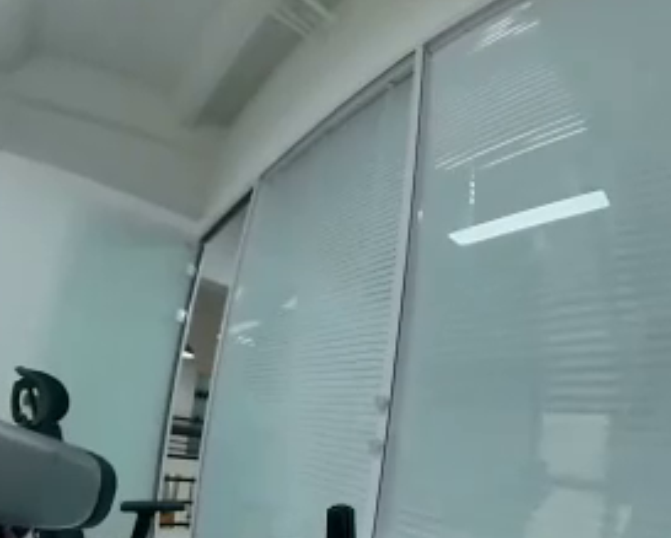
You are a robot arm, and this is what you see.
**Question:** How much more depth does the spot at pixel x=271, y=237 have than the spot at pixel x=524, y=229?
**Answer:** approx. 0.92 m

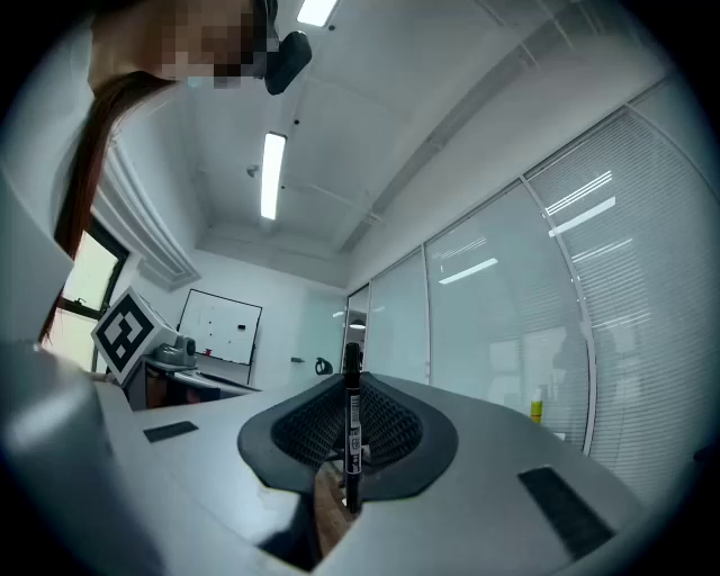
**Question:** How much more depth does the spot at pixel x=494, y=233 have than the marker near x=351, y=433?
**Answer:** approx. 0.92 m

